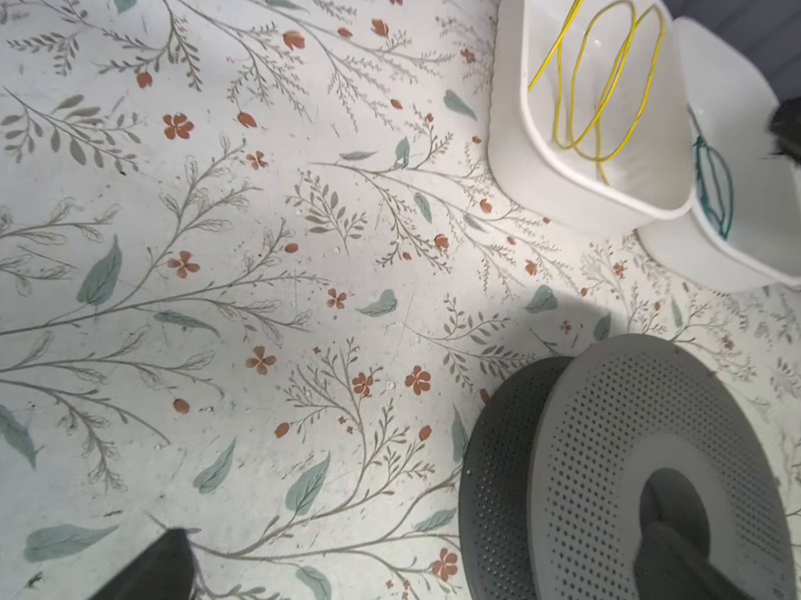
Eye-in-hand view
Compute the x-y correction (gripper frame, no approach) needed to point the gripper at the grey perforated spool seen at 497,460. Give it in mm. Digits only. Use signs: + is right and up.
[53, -122]
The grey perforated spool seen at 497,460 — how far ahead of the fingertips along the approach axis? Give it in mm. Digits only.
144
